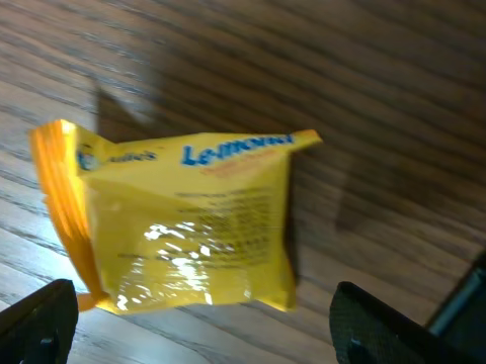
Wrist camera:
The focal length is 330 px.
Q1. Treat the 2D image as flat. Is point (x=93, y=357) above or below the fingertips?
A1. below

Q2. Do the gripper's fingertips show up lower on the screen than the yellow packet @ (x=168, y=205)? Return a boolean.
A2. true

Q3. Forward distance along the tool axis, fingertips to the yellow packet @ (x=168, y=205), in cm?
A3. roughly 0.5cm

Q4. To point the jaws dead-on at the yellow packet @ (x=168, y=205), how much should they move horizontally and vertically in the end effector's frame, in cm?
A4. left: 0.8cm; up: 2.8cm

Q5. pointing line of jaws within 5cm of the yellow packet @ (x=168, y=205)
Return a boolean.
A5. true

